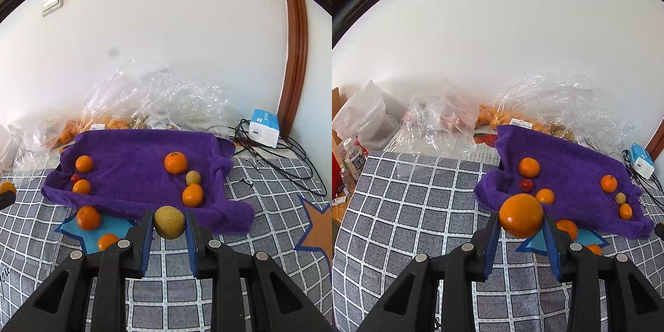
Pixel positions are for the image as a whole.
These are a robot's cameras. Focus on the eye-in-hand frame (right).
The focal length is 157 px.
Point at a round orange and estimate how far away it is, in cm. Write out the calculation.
Location: (521, 215)
Edges: (501, 205), (541, 225)
Apparent span = √((541 - 501)² + (225 - 205)²) = 45 px
Physical span ≈ 3.2 cm
Distance from the camera = focal length · physical span / apparent span = 157 · 3.2 / 45 = 11.2 cm
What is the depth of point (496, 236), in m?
0.10
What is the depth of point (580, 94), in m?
0.40
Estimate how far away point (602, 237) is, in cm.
24.9
